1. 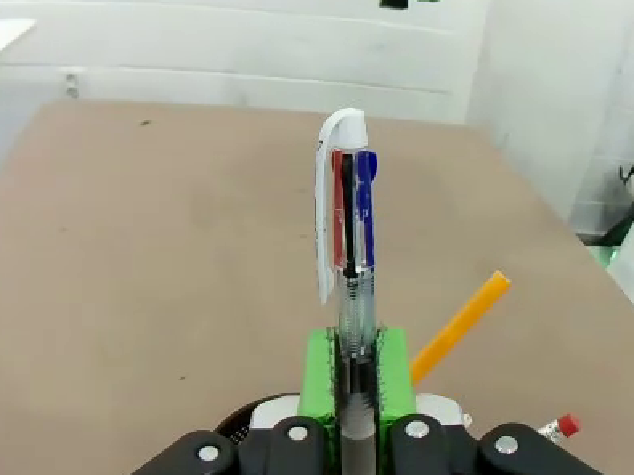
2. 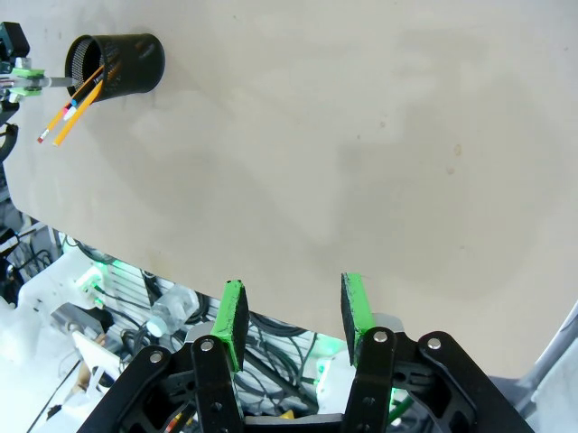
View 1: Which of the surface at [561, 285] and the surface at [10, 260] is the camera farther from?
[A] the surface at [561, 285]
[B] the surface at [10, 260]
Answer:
A
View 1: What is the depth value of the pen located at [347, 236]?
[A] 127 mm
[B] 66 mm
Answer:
A
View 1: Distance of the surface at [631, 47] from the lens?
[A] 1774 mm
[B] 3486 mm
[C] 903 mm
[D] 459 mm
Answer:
A
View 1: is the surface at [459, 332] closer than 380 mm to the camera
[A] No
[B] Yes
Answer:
B
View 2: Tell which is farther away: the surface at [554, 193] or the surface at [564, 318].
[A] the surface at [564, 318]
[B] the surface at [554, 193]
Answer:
A
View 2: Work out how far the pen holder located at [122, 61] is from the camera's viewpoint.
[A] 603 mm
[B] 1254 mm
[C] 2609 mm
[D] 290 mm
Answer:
D
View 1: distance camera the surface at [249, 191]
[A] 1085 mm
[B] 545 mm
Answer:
B
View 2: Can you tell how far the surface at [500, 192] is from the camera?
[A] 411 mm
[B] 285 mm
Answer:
B
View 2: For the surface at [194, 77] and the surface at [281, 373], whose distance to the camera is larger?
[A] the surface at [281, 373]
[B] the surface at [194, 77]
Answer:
A
